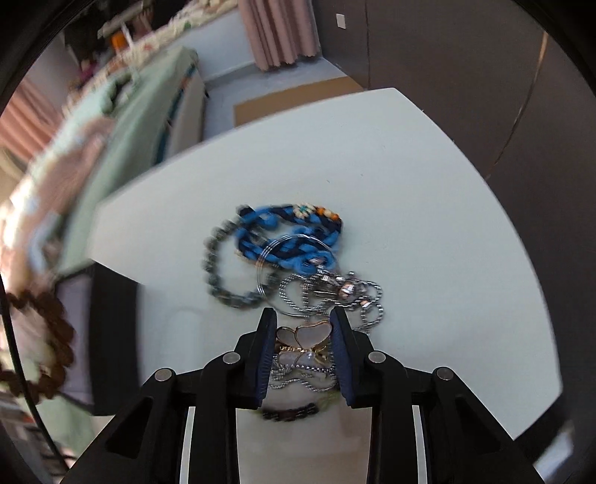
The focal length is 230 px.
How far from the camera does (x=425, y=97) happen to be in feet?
1.75

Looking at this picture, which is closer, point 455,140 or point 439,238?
point 439,238

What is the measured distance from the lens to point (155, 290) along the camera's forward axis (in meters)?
0.17

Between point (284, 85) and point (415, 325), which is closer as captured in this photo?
point (415, 325)

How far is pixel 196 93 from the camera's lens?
2.920ft

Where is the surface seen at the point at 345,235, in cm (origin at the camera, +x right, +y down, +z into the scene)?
(3.0, -1.5, 15.6)

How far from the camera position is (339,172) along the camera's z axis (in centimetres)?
17.7

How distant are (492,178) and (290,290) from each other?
614 mm

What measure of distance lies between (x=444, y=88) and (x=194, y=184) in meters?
0.70

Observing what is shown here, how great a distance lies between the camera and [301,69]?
3.633ft

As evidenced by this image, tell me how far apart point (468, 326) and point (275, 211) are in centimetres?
15.5

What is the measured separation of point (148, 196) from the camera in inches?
8.58

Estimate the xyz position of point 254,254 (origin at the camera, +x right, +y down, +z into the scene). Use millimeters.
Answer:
(-30, -1, 148)

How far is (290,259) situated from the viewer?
0.14 m

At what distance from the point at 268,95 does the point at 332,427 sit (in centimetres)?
135.9

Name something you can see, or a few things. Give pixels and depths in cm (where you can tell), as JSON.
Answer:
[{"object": "butterfly-charm chain", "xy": [304, 344]}, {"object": "white table", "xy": [410, 186], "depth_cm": 15.9}]

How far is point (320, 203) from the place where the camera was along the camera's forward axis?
16.8cm

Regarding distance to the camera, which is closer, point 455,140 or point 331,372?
point 331,372
